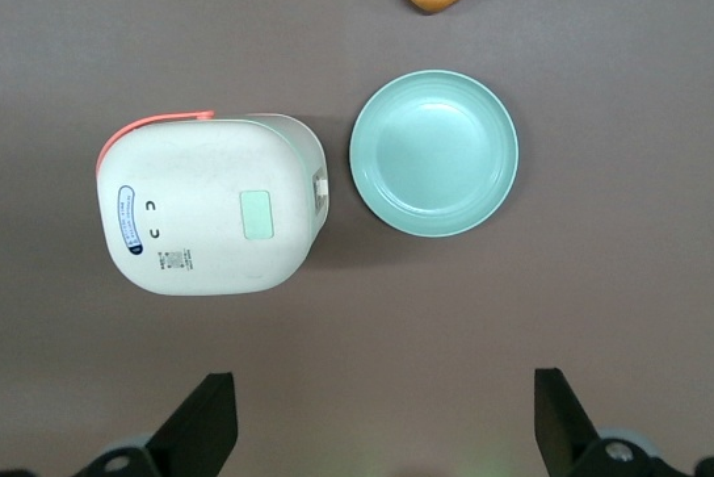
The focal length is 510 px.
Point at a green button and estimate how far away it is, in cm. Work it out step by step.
Location: (256, 216)
Opposite edges: (254, 191), (259, 238)
Span in pixels = sqrt((259 - 254)^2 + (238 - 191)^2) = 47 px
True span: about 4.2 cm
Depth = focal length * true span / span in pixels = 510 * 4.2 / 47 = 45.6 cm
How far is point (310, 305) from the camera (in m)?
0.664
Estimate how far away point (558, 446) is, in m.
0.113
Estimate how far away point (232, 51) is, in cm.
59.7
